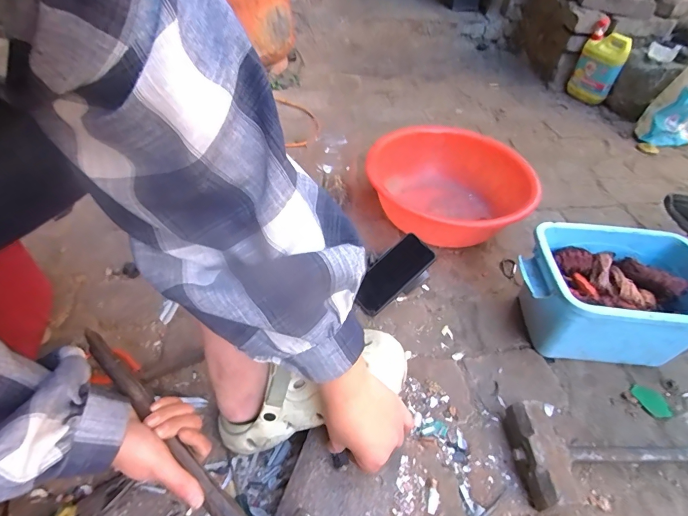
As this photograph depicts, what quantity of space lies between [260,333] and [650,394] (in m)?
0.62

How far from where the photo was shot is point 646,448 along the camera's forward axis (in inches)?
20.93

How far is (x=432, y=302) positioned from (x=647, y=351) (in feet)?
1.10

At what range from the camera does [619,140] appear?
118.5 centimetres

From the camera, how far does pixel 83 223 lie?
0.82 meters

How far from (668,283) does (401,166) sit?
54.1 cm

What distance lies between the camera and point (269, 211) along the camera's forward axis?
30.3 cm

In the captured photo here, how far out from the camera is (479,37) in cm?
166.5

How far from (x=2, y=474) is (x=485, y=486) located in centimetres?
50.4

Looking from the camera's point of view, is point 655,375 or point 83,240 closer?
point 655,375

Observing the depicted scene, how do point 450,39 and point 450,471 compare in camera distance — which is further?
point 450,39

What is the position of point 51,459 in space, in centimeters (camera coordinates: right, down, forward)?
(-23.7, 16.3, 32.0)

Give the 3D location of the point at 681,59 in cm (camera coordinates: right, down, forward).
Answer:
(101.3, -59.6, 117.1)

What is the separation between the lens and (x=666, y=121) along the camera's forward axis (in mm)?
1150

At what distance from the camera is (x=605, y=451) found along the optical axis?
519mm

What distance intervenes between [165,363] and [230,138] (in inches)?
18.13

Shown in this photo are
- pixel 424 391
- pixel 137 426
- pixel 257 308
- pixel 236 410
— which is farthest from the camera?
pixel 424 391

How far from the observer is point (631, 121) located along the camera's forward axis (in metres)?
1.25

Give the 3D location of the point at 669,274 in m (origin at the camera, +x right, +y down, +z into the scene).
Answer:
(0.510, 0.026, 0.611)

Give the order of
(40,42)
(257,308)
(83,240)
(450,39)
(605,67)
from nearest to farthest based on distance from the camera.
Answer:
(40,42)
(257,308)
(83,240)
(605,67)
(450,39)

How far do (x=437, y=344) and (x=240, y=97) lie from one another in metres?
0.52

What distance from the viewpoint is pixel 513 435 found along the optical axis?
1.763 feet

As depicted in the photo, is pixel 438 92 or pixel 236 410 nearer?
pixel 236 410
